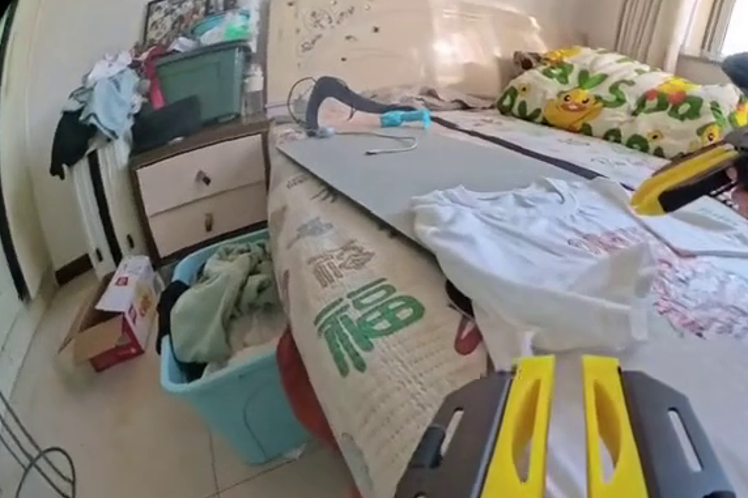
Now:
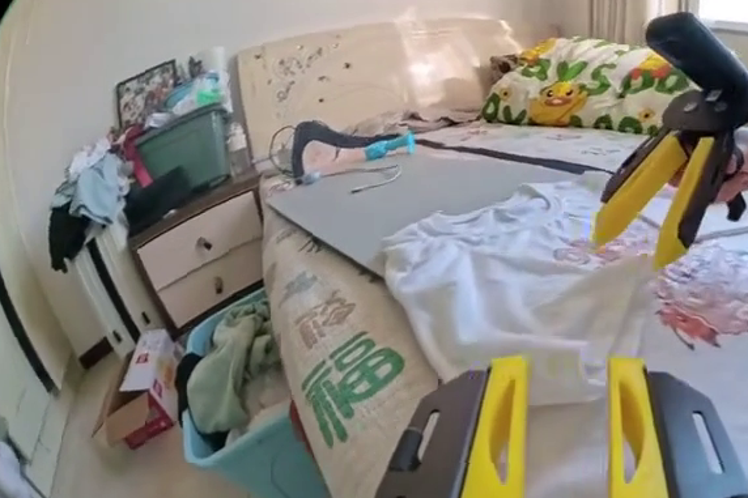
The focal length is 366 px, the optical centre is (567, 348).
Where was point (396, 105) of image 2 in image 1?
[414, 79]
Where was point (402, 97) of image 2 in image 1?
[420, 72]
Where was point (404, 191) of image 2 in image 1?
[421, 162]
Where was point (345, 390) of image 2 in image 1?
[364, 326]
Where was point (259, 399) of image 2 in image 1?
[243, 337]
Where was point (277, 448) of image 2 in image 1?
[255, 388]
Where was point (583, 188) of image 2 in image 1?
[594, 192]
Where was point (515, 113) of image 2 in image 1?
[530, 110]
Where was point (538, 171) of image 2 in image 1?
[550, 169]
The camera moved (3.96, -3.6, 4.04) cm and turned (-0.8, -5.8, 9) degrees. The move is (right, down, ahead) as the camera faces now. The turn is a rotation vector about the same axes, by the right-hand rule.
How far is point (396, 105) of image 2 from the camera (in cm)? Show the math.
Same point in image 1: (414, 79)
Lens distortion: too large to triangulate
Depth by eye ~ 170.2 cm
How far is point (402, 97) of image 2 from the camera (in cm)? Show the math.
Same point in image 1: (420, 72)
Lens distortion: too large to triangulate
Depth by eye ~ 170.4 cm
